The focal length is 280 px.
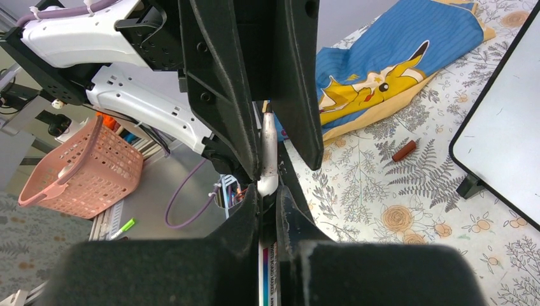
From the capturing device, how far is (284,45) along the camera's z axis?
0.147 m

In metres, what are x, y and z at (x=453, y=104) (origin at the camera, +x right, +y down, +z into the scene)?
(0.291, -0.082, 0.438)

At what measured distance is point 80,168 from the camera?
0.656 metres

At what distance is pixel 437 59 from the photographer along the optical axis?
479 mm

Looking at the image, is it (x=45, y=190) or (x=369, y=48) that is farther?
(x=45, y=190)

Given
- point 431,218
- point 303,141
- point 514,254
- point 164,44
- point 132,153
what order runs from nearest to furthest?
point 303,141 < point 164,44 < point 514,254 < point 431,218 < point 132,153

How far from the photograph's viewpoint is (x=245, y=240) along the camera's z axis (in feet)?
0.247

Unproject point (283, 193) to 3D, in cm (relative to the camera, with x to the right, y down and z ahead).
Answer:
(0.5, 1.7, 12.5)

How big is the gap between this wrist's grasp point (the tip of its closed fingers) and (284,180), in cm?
39.0

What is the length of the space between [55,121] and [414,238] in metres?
1.386

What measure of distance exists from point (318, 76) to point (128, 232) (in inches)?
23.51

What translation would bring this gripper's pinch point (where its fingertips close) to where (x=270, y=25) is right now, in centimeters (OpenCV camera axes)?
(-0.1, -9.6, 1.4)

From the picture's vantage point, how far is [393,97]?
0.480m

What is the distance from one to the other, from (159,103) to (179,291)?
45.8cm

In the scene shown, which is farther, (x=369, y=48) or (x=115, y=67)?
(x=369, y=48)

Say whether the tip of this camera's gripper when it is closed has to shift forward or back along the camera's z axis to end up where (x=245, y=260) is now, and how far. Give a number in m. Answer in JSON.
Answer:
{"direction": "back", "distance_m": 0.104}

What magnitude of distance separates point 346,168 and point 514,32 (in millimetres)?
359

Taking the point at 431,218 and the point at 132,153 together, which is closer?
the point at 431,218

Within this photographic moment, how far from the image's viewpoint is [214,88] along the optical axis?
0.484 ft

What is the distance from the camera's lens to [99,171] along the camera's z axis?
2.257ft

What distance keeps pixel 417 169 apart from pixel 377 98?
0.156 m

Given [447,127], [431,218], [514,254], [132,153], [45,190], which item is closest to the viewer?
[514,254]

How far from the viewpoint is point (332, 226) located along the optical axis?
16.98 inches

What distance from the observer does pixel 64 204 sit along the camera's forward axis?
73.6 cm

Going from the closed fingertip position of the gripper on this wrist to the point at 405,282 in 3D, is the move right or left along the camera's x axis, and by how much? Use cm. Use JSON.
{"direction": "right", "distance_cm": 1.6}

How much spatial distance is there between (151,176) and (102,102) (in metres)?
0.387

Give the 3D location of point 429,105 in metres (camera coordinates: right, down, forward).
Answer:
(0.264, -0.085, 0.460)
